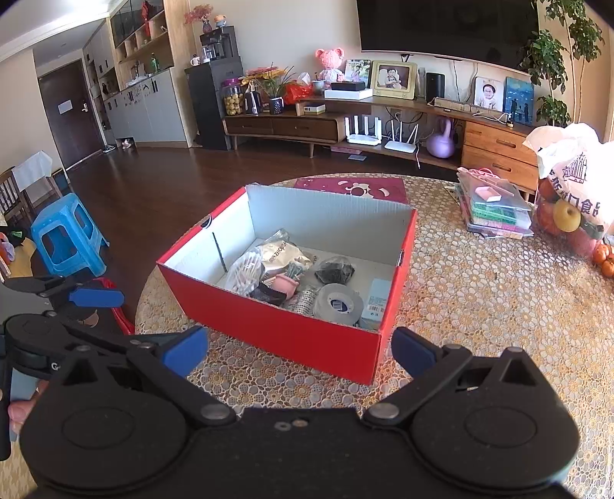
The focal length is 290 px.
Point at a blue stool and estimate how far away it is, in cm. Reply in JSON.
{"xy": [75, 238], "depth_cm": 114.3}
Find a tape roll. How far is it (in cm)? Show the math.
Location: (340, 304)
Edge pixels: (316, 298), (362, 309)
Size in the image = √((362 − 316)² + (309 − 298)²) = 47 px
True size ≈ 5.9 cm
Distance = focal length × true size / size in the image = 290 × 5.9 / 47 = 36.4 cm
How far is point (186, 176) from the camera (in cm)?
221.3
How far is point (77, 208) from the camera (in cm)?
126.6
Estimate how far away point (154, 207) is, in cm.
185.4
